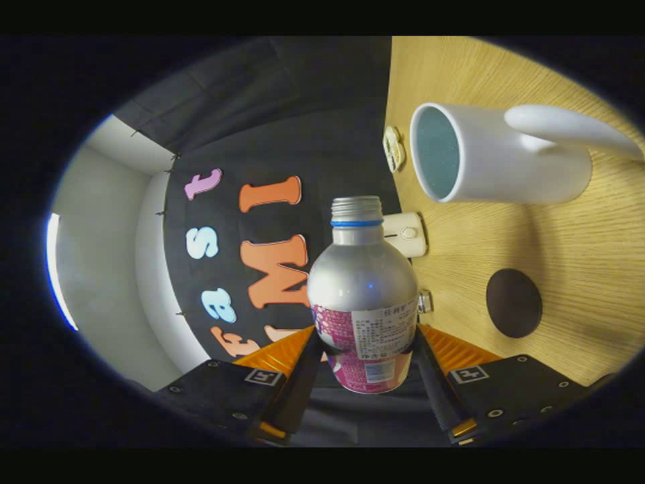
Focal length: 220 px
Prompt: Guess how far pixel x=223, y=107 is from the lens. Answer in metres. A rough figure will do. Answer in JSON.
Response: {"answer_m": 0.71}

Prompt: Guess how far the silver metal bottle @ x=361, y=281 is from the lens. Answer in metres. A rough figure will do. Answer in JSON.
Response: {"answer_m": 0.10}

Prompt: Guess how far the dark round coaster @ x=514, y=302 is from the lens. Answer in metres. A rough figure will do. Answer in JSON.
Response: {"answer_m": 0.16}

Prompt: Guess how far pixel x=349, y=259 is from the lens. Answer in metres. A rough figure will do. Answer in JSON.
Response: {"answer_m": 0.11}

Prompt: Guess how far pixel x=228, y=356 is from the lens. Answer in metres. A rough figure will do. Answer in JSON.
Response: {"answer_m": 1.06}

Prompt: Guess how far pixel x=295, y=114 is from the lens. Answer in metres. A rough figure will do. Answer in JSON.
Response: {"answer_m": 0.81}

